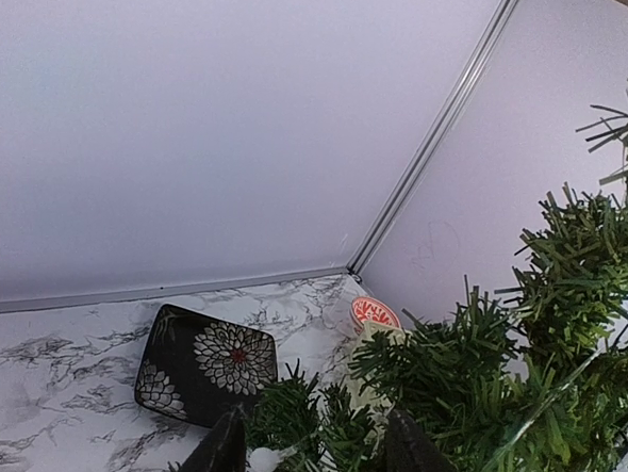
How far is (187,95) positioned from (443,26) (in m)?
0.53

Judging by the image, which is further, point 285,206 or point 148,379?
point 285,206

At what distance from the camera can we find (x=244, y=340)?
0.55 m

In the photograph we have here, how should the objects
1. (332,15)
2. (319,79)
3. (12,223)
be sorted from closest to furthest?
(12,223), (332,15), (319,79)

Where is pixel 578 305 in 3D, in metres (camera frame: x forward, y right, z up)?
(0.108, 0.099, -0.025)

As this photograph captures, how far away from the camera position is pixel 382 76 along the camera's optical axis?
0.61 metres

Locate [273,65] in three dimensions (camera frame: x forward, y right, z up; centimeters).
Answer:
(47.1, -5.8, 24.2)

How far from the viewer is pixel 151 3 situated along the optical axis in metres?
0.32

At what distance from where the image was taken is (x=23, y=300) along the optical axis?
403 millimetres

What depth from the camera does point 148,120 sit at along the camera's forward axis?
1.345 ft

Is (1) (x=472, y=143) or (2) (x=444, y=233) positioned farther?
(2) (x=444, y=233)

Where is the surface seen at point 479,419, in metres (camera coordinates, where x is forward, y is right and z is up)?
(0.110, 0.061, -0.067)

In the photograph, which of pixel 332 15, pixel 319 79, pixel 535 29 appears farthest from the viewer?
pixel 535 29

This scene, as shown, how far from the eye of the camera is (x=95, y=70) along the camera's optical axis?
32.6 centimetres

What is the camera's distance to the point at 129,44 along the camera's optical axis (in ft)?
1.09

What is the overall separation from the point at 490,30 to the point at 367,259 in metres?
0.68

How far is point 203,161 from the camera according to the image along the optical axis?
0.51 metres

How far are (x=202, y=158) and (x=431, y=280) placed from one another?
2.015ft

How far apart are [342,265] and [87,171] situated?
27.55 inches

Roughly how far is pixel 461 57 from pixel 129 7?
27.22 inches

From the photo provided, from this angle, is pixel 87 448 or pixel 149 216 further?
pixel 149 216

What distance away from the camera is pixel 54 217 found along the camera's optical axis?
0.40 meters

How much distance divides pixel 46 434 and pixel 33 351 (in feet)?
0.40
